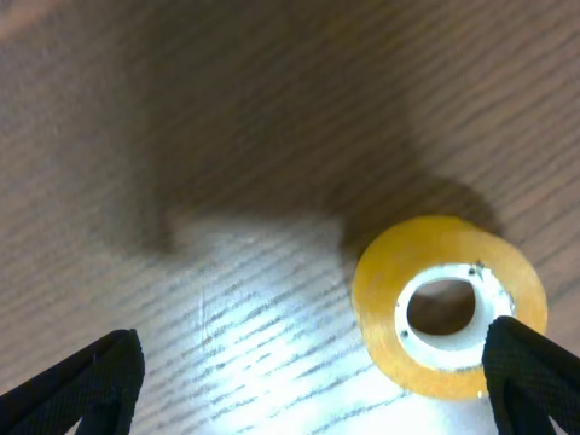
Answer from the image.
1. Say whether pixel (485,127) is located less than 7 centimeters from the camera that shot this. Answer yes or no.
No.
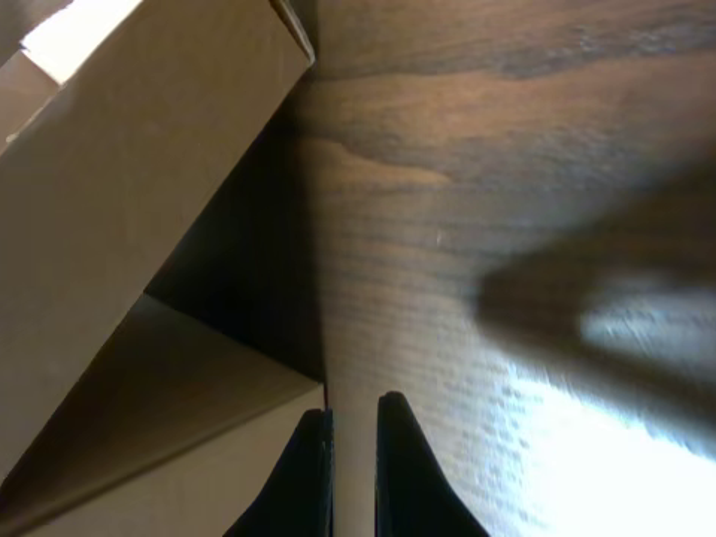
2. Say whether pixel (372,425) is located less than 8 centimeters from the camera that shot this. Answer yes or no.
No.
